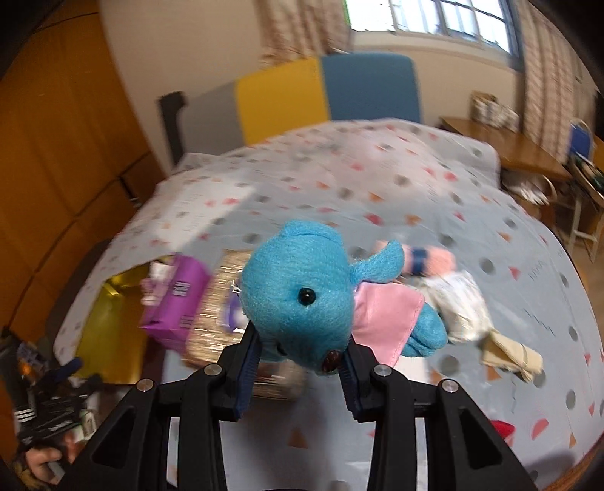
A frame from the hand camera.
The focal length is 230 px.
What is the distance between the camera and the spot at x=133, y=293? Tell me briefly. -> The spot at x=133, y=293 sits 18.3 in from the camera.
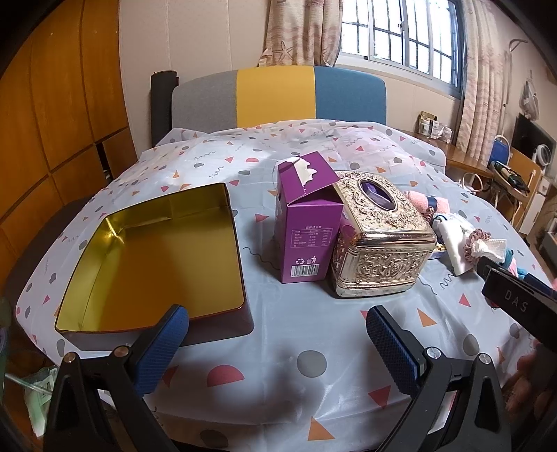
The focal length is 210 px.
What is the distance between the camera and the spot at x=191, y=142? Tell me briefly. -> The spot at x=191, y=142 sits 31.0 in from the camera.
